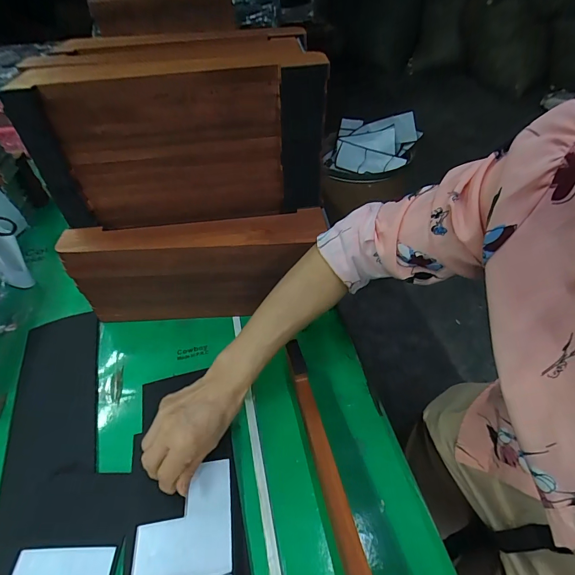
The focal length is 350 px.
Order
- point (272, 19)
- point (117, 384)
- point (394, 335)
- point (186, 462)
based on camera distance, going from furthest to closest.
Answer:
point (272, 19) → point (394, 335) → point (117, 384) → point (186, 462)

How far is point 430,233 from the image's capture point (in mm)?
279

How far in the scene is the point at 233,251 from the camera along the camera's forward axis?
44.1cm

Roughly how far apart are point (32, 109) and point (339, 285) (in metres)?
0.381

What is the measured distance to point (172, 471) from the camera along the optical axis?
327 millimetres

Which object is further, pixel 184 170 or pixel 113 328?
pixel 113 328

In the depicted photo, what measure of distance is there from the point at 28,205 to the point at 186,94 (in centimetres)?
57.3

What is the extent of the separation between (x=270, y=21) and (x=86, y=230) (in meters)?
1.386

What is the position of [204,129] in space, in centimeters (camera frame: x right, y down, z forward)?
(-9.9, -18.8, 42.2)

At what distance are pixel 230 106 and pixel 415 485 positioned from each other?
460 millimetres

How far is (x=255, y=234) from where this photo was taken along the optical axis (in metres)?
0.449

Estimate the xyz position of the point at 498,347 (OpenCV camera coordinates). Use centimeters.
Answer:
(14.1, 4.0, 23.6)

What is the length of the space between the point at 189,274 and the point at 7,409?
0.284 m

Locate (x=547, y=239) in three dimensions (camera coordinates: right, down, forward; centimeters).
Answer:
(15.6, -2.9, 21.2)

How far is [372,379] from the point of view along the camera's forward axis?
4.070ft

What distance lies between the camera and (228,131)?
1.398ft

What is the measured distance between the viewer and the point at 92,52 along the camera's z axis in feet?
1.556

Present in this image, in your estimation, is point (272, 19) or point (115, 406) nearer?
point (115, 406)

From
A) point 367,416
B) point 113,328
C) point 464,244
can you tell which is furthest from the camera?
point 113,328

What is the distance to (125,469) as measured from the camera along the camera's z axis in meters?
0.386

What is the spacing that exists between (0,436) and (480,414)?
1.994ft

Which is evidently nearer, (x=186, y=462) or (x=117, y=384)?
(x=186, y=462)

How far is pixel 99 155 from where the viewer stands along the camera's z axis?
0.430m
